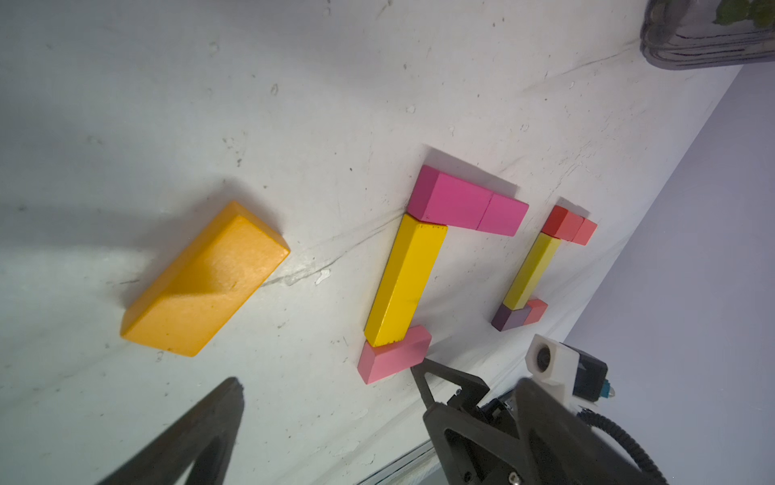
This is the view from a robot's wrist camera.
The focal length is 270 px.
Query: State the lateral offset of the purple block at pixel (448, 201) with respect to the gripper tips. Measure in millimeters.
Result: Roughly 40 millimeters to the right for the purple block at pixel (448, 201).
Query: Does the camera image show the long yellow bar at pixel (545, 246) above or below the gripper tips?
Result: The long yellow bar at pixel (545, 246) appears above the gripper tips in the camera image.
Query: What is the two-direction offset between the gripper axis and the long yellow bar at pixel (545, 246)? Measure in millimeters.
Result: The in-plane displacement from the gripper axis to the long yellow bar at pixel (545, 246) amounts to 175 millimeters to the right and 50 millimeters down.
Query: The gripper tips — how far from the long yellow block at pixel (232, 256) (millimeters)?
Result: It's 74 millimeters.
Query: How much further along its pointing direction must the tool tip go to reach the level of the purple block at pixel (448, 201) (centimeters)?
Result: Close to 9.3 centimeters.
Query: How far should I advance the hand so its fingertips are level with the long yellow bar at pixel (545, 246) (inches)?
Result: Around 7.6 inches to go.
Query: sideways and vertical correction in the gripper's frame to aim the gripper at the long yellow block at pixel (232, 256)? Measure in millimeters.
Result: Aligning the claw with the long yellow block at pixel (232, 256) in the end effector's frame takes 59 millimeters to the left and 34 millimeters up.
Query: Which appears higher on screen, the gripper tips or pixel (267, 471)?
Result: In the photo, the gripper tips appear higher than pixel (267, 471).
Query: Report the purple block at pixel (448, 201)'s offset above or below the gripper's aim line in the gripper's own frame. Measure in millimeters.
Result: In the gripper's own frame, the vertical correction needed to align with the purple block at pixel (448, 201) is 33 millimeters up.
